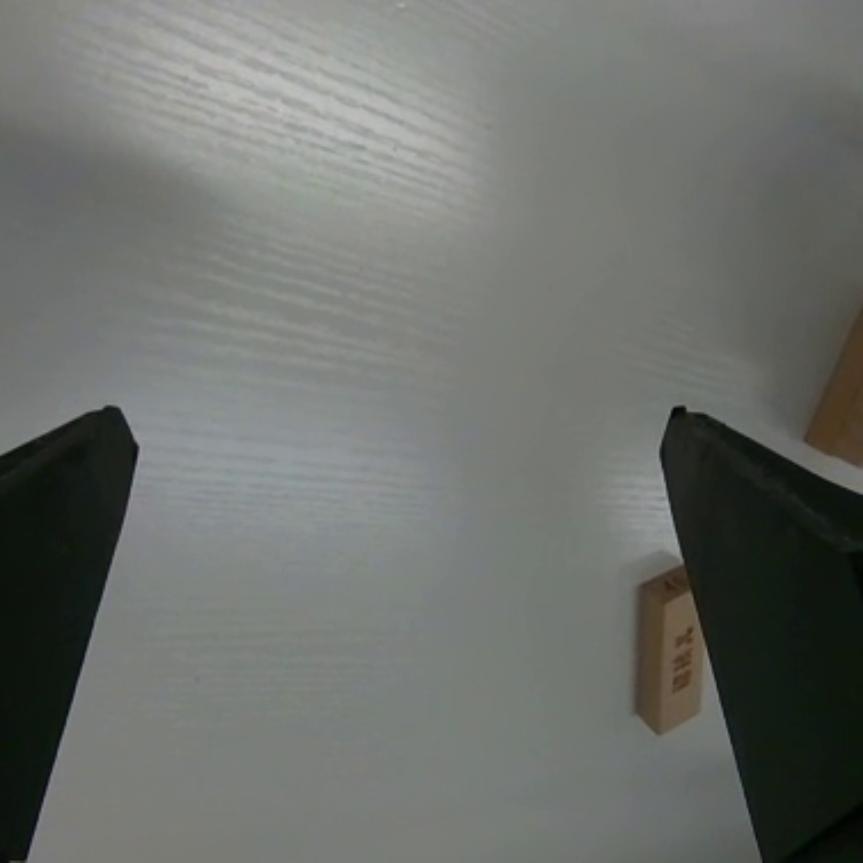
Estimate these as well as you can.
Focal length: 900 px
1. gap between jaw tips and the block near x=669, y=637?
approx. 27.2 centimeters
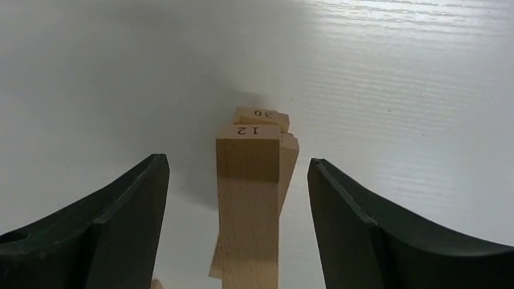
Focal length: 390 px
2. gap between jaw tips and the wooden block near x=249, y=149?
approx. 0.9 centimeters
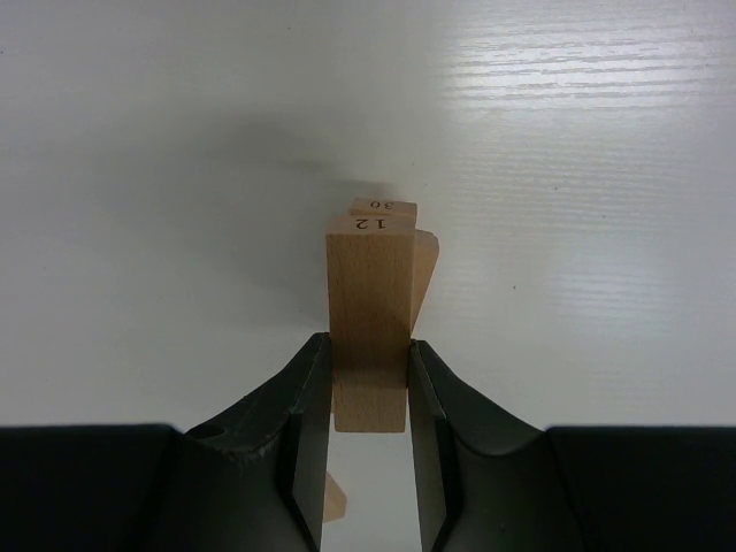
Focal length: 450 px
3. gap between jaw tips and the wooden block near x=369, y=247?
approx. 3.9 centimeters
